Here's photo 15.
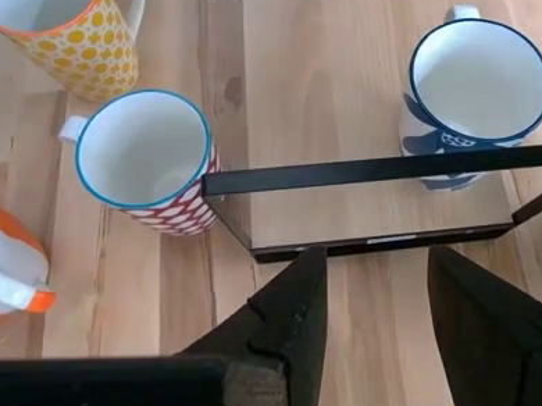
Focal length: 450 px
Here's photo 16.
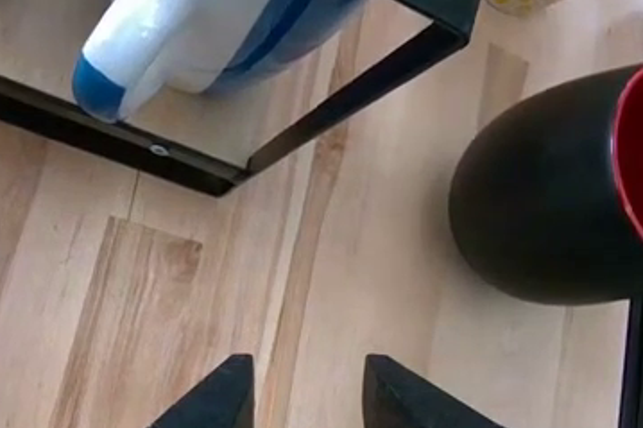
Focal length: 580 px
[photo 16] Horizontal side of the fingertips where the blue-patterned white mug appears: left
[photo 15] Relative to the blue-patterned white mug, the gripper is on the left.
